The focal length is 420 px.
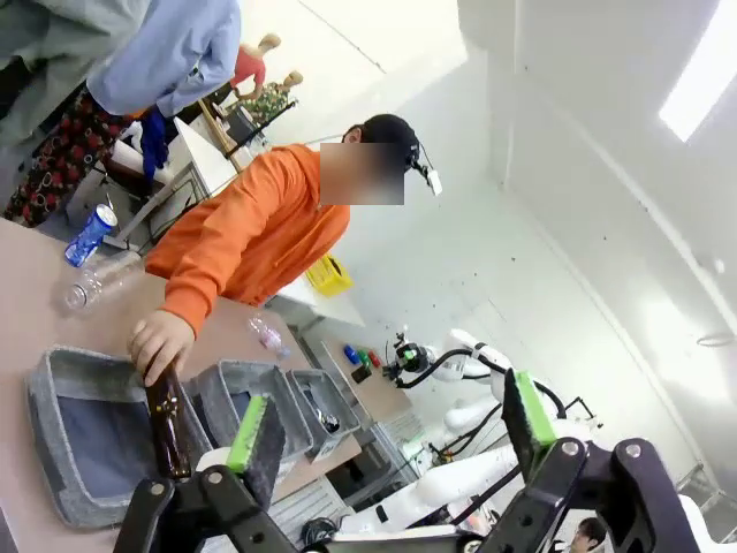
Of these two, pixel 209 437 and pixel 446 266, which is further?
pixel 446 266

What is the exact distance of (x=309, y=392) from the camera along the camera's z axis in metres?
1.304

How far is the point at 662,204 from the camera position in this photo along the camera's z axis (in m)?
1.780

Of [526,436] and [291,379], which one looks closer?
[526,436]

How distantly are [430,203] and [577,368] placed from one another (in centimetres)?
201.1

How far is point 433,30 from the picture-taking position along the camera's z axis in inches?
157.95

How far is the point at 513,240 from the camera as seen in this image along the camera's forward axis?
370.4 cm

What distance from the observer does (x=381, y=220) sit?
3.493 meters

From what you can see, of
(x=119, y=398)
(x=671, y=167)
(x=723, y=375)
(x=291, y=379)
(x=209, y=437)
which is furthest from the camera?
(x=723, y=375)

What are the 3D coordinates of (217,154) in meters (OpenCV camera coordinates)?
(-0.876, -0.740, 2.223)

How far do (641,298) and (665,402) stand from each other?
4.294ft

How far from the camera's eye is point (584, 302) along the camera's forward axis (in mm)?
3456

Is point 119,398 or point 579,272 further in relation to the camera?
point 579,272

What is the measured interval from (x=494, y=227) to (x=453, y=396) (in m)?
1.600

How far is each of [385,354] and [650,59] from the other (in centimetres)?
309.6

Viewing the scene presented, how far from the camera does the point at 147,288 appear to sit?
2.872 ft

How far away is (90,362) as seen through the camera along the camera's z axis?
51.3 centimetres

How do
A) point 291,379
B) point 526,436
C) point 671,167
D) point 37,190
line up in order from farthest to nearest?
point 671,167
point 37,190
point 291,379
point 526,436

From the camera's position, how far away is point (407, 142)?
1.086 meters

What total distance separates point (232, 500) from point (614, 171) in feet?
8.093

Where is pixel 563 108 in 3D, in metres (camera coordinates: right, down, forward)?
(1.094, -0.983, 2.036)

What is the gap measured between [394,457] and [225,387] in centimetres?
162.7

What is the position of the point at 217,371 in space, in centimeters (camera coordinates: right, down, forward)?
(-27.8, 16.1, 71.9)
